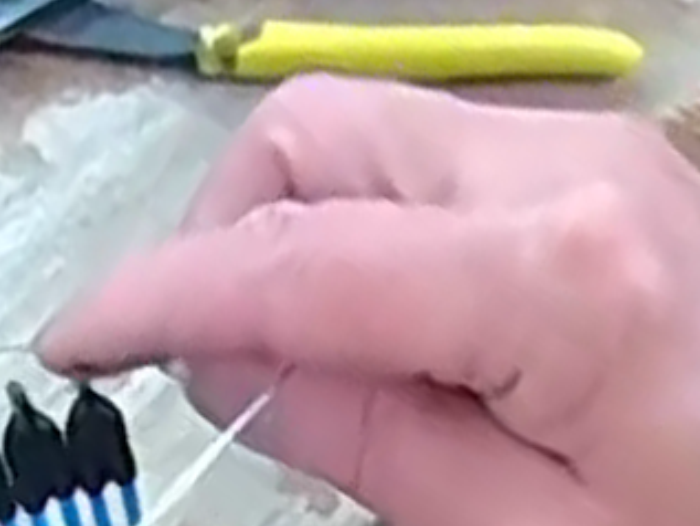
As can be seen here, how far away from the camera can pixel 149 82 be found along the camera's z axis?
1.404ft

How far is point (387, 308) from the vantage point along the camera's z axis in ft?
0.684

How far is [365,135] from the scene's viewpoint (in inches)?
9.06

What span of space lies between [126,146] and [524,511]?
8.82 inches

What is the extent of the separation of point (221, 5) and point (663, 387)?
26.5 cm

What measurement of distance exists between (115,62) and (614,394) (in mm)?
251

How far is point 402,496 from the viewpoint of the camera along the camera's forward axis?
22.3 cm

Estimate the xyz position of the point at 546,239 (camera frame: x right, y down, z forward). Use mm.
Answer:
(23, -3, 203)

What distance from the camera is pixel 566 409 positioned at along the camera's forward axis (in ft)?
0.677

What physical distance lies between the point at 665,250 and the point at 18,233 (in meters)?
0.226

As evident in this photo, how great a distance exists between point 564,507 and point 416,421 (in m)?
0.022

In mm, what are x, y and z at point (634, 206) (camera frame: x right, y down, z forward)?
(33, -7, 207)

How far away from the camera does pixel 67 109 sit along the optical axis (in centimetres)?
42.3

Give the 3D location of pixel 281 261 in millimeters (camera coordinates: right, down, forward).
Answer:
(-8, 0, 210)

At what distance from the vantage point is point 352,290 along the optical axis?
20.9cm

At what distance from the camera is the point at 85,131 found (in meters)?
0.419

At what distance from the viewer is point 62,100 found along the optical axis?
424 millimetres
